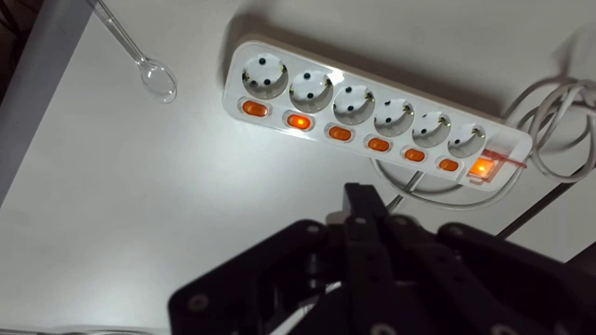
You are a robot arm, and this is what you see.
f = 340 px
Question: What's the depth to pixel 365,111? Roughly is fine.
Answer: ~32 cm.

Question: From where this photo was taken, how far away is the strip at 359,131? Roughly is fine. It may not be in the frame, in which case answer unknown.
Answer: ~33 cm.

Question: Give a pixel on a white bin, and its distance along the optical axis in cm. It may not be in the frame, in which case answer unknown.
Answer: unknown

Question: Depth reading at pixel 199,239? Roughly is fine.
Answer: ~42 cm.

